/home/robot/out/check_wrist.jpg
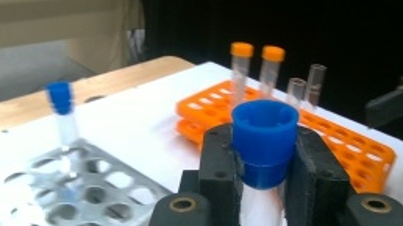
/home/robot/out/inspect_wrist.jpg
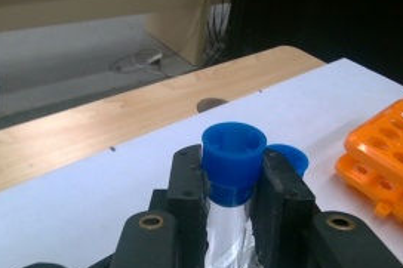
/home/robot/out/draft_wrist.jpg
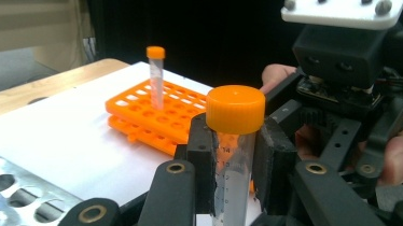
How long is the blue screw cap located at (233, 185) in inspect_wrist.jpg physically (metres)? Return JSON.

{"result_m": 0.027}

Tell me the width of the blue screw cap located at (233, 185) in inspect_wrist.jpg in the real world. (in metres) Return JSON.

{"result_m": 0.017}

